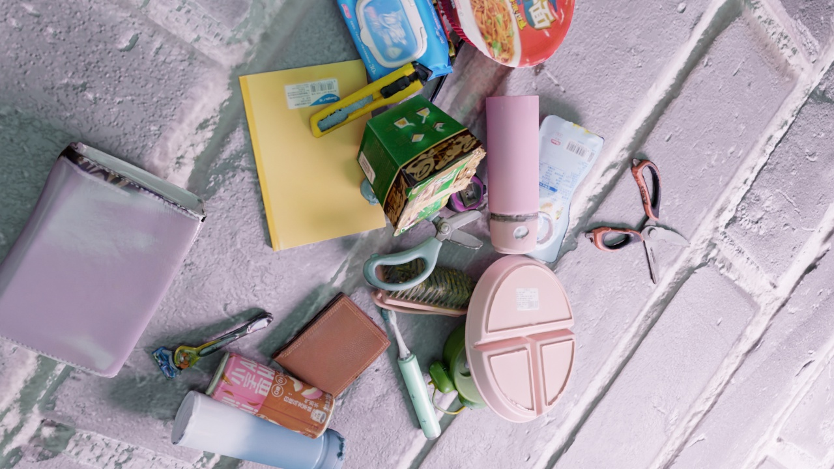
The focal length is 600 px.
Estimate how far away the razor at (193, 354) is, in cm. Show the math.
Opposite edges: (160, 369), (265, 311)
True size parallel to the image plane: about 14.4 cm
Size in pixels = sqrt((265 - 160)^2 + (369 - 311)^2) = 120 px
Depth = focal length * true size / size in pixels = 600 * 14.4 / 120 = 72.0 cm
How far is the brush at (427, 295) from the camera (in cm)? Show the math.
Opposite edges: (377, 272), (473, 290)
True size parallel to the image plane: about 12.9 cm
Size in pixels = sqrt((473 - 377)^2 + (290 - 272)^2) = 98 px
Depth = focal length * true size / size in pixels = 600 * 12.9 / 98 = 79.0 cm
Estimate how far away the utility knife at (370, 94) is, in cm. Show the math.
Opposite edges: (311, 132), (429, 69)
True size parallel to the image plane: about 14.7 cm
Size in pixels = sqrt((429 - 311)^2 + (132 - 69)^2) = 134 px
Depth = focal length * true size / size in pixels = 600 * 14.7 / 134 = 65.8 cm
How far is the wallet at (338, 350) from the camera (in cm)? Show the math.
Opposite edges: (299, 379), (366, 314)
True size parallel to the image plane: about 12.1 cm
Size in pixels = sqrt((366 - 299)^2 + (379 - 314)^2) = 93 px
Depth = focal length * true size / size in pixels = 600 * 12.1 / 93 = 78.1 cm
